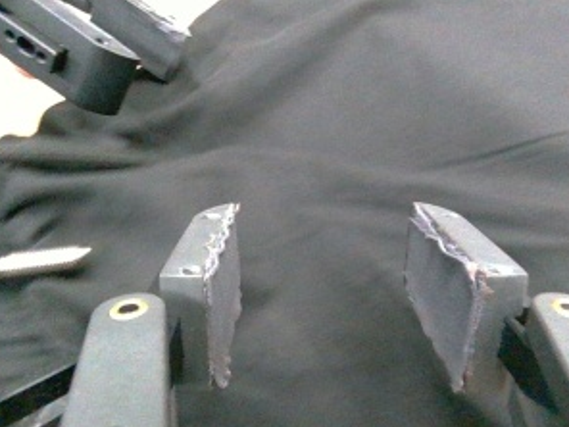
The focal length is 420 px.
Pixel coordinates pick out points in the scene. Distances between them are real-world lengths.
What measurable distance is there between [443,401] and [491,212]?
0.066 m

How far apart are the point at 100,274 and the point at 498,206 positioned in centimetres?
15.2

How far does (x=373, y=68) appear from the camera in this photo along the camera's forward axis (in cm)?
19.9

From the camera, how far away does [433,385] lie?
122 mm

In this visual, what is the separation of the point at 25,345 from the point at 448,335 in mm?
138

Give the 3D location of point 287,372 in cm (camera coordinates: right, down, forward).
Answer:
(0.1, 5.0, 13.2)

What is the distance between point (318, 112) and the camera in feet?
0.628

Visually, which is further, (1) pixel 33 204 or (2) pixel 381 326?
(1) pixel 33 204

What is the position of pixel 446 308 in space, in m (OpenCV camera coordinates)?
(0.031, 0.018, 0.078)

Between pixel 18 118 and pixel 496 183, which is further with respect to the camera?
pixel 18 118

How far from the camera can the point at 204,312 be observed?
6.9 centimetres

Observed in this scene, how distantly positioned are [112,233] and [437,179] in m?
0.135

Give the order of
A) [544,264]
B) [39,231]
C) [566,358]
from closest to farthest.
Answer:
[566,358]
[544,264]
[39,231]

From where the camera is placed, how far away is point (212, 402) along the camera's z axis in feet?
0.437

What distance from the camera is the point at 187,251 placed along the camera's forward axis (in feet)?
0.253

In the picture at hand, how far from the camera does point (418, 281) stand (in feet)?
0.301

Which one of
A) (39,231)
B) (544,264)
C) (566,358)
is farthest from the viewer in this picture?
(39,231)

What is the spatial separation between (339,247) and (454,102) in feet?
0.273

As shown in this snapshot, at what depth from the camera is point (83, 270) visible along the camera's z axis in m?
0.170

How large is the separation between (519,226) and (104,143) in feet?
0.621

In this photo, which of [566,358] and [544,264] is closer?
[566,358]

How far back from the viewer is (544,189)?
0.146m

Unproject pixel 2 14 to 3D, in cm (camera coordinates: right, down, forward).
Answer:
(-6.9, -4.9, 10.2)
